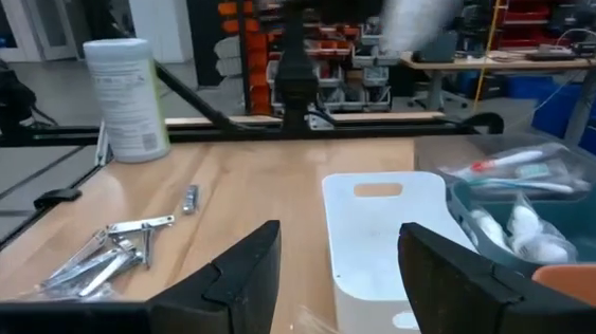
what is distance between the spot at pixel column 116, row 69 and the spot at pixel column 465, row 278
[centimeters] Answer in a sentence.
I get 67.5 cm.
Using depth, how far is the spot at pixel column 206, row 151 from the spot at pixel column 371, row 158 in centimeters? Tell me briefly.
Approximately 34.5 cm.
Identify the one closer to the camera: the spot at pixel column 377, row 202 or the spot at pixel column 206, row 151. Tell me briefly.
Should be the spot at pixel column 377, row 202.
How far is the spot at pixel column 371, row 158 beyond the spot at pixel column 465, row 278 as seen from the camera in centimeters? Tell me briefly.
Just about 60.4 cm.
